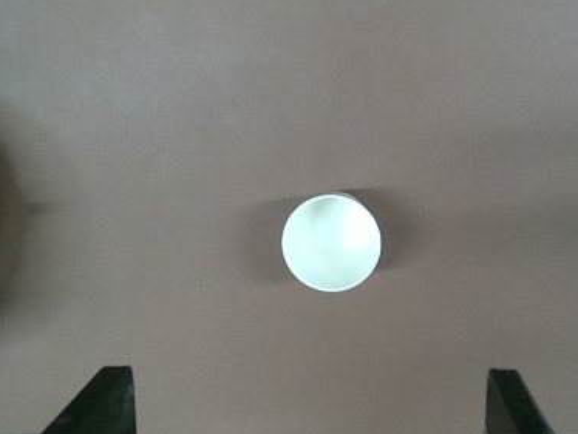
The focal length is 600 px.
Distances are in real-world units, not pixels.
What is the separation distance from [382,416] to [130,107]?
37.2 cm

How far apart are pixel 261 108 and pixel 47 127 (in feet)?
0.636

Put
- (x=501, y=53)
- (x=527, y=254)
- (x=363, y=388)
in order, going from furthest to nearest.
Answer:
(x=363, y=388) > (x=527, y=254) > (x=501, y=53)

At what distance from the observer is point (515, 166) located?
0.524m

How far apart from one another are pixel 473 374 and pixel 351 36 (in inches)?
13.21

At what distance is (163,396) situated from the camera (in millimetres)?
597

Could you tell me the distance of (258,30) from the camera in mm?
521

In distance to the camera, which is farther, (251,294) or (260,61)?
(251,294)

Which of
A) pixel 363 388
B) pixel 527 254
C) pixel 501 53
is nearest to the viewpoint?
pixel 501 53

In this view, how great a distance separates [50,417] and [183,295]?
180 millimetres

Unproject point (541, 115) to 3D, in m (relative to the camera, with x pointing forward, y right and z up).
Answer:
(0.513, 0.226, 0.091)

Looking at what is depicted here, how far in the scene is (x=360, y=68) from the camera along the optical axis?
51.9 cm

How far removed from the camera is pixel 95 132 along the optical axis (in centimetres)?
55.1

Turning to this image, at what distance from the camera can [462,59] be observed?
50.9 cm

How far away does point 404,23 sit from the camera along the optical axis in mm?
508

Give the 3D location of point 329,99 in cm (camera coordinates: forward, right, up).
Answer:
(52.7, 3.7, 10.5)

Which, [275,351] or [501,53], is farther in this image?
[275,351]

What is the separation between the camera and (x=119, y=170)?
1.826 ft

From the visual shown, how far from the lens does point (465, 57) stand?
1.670 ft

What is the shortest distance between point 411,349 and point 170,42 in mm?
357

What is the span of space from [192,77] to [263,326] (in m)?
0.237

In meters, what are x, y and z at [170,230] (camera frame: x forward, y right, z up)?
(0.564, -0.107, -0.012)
